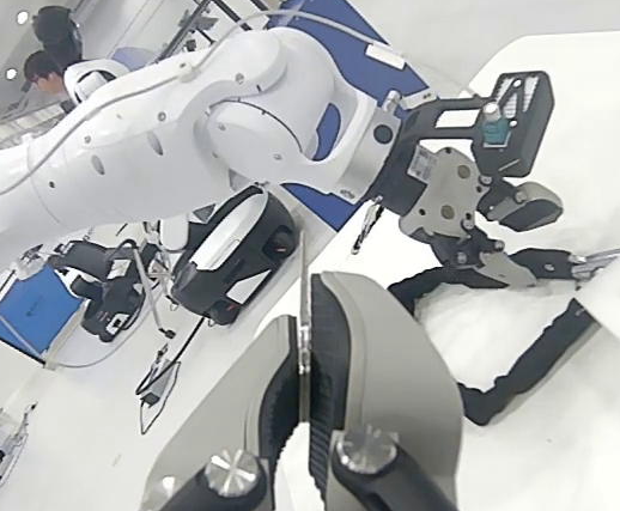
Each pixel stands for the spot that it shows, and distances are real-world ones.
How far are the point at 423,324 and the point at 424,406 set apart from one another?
0.49 metres

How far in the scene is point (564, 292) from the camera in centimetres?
46.9

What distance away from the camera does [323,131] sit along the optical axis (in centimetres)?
44.9

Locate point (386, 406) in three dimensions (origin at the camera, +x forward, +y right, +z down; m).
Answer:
(0.095, 0.014, 0.025)

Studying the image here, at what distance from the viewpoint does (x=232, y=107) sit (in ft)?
1.37

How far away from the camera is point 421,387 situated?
0.10 meters

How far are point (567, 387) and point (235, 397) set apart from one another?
373mm

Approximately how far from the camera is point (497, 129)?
14.63 inches

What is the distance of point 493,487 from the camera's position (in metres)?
0.39

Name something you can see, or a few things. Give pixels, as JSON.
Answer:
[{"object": "key", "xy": [304, 308]}]

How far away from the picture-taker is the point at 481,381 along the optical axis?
1.548 feet

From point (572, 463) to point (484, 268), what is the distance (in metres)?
0.17

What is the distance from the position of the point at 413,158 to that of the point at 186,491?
0.40m

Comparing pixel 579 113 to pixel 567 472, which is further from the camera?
pixel 579 113

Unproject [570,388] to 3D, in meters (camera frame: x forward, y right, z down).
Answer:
(0.405, 0.188, 0.092)

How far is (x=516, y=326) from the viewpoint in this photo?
48.5 cm
